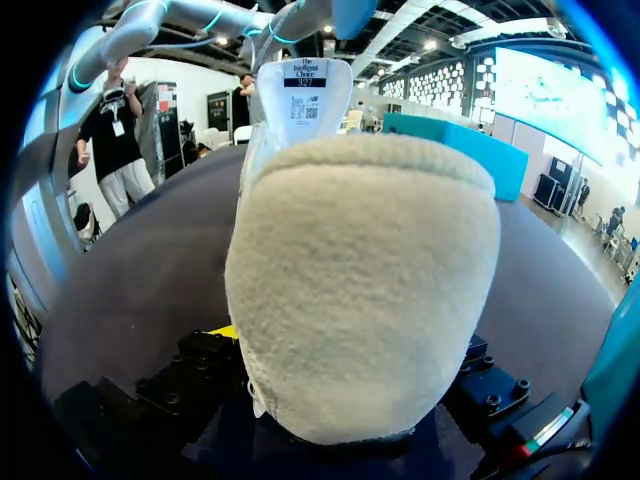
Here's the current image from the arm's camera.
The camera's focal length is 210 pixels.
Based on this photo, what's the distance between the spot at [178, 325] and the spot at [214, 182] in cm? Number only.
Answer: 34.6
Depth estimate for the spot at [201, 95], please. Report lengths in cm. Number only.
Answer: 298.5
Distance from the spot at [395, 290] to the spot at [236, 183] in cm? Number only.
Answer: 39.7
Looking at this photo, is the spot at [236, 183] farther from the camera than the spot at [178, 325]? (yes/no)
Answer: yes
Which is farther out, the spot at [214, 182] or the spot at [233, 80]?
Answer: spot at [233, 80]
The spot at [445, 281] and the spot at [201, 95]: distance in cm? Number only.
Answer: 525.4
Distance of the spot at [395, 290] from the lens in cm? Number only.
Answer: 4.4
